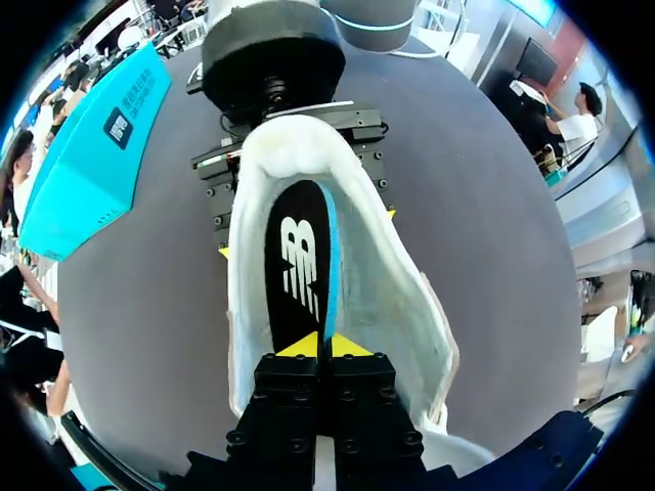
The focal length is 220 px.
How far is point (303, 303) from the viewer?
0.369ft

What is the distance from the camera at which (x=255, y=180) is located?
9.2 cm

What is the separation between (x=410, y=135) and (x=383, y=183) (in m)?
0.137

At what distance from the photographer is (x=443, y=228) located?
0.190m

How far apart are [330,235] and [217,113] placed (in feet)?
0.900

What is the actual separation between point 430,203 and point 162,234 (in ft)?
0.937

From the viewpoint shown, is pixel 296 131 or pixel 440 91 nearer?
pixel 296 131

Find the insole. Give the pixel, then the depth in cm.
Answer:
(298,266), 11.3 cm

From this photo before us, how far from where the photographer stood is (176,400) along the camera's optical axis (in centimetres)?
14.2

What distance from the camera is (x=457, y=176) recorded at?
0.206m

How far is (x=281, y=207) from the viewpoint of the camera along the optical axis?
11.2cm

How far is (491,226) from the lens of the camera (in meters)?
0.192

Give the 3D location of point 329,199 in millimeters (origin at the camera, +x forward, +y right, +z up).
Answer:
(106, 2, 25)

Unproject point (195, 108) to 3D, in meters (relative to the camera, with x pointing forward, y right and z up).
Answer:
(0.240, -0.204, 0.223)

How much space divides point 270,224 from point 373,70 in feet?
1.116

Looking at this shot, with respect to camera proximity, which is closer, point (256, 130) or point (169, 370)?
point (256, 130)

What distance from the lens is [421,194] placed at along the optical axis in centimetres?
19.9

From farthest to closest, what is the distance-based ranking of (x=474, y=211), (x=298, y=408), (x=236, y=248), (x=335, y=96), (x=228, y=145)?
(x=335, y=96) → (x=474, y=211) → (x=228, y=145) → (x=236, y=248) → (x=298, y=408)
